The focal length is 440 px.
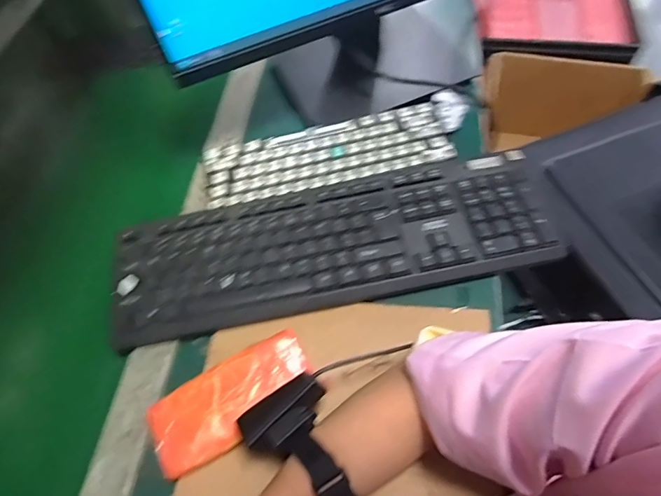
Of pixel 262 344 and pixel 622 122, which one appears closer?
pixel 262 344

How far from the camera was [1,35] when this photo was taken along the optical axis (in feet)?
2.313

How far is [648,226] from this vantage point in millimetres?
559

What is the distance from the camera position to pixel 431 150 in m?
0.497

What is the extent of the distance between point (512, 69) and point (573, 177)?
74.7cm

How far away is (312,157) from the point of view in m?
0.507

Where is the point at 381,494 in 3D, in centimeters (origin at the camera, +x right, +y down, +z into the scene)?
(4.0, 19.4, 34.2)

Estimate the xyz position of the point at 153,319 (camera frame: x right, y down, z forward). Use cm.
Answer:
(-16.6, 6.7, 40.8)

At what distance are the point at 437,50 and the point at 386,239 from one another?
310 millimetres

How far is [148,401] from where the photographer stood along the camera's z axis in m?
0.389

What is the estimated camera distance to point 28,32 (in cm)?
71.8

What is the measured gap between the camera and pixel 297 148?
1.691ft

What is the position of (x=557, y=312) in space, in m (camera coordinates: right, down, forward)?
(0.332, 0.094, 0.639)

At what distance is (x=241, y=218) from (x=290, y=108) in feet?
0.637

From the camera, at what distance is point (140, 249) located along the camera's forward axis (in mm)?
442

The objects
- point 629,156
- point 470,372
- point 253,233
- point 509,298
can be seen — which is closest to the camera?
point 470,372

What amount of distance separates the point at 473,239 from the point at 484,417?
0.676 feet

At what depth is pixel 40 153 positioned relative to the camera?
759 mm

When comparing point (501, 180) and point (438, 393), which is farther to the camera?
point (501, 180)

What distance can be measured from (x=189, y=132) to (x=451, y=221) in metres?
0.658

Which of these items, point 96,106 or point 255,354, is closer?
point 255,354

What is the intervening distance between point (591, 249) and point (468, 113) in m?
0.230

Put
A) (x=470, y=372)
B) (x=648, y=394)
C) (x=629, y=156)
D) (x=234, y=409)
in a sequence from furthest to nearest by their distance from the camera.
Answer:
(x=629, y=156) > (x=234, y=409) > (x=470, y=372) > (x=648, y=394)
